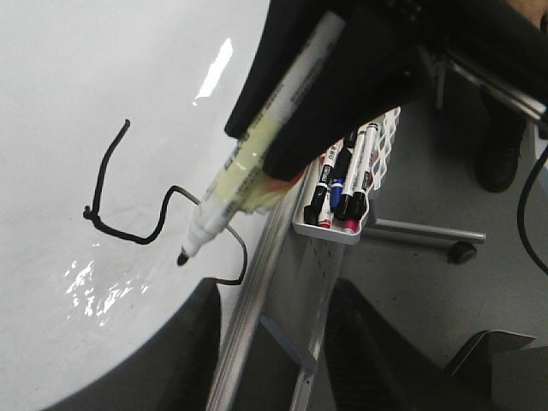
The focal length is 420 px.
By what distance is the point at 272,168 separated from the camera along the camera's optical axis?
166 millimetres

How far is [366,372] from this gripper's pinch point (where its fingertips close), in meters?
0.033

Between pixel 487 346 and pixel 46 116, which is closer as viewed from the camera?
pixel 46 116

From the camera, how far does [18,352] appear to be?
227 mm

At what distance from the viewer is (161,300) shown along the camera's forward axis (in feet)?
0.904

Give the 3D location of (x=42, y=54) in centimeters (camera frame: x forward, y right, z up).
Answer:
(28.0, -15.3, 8.8)

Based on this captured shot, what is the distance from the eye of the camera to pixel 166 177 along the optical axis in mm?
303

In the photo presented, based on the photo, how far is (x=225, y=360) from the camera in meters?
0.286

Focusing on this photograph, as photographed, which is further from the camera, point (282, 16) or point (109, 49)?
point (109, 49)

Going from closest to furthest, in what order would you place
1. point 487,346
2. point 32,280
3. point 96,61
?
1. point 32,280
2. point 96,61
3. point 487,346

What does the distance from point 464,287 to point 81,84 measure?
111.2cm

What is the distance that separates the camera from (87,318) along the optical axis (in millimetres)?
250

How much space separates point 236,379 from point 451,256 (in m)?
1.041

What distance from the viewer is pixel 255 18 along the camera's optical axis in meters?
0.397

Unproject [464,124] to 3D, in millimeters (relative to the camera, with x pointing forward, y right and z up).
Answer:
(1419, 633, 213)

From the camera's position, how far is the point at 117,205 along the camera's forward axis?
0.278 meters

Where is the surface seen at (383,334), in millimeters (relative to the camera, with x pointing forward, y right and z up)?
(85, 22, -29)

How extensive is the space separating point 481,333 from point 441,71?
968 mm

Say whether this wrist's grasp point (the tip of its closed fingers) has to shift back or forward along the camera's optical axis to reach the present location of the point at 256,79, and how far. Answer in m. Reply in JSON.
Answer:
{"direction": "forward", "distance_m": 0.049}

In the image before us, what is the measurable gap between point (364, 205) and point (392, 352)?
1.391 ft

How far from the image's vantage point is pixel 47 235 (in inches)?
9.88

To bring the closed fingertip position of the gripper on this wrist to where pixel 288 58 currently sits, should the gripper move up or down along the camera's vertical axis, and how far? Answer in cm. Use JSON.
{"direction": "up", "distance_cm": 8.1}

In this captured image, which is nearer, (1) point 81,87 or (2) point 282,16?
(2) point 282,16

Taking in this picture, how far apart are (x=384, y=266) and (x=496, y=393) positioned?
460 millimetres

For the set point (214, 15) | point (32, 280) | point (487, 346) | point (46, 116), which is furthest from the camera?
point (487, 346)

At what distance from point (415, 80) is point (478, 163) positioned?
129.7 centimetres

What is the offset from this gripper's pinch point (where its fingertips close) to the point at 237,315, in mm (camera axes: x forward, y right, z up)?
(183, -26, -57)
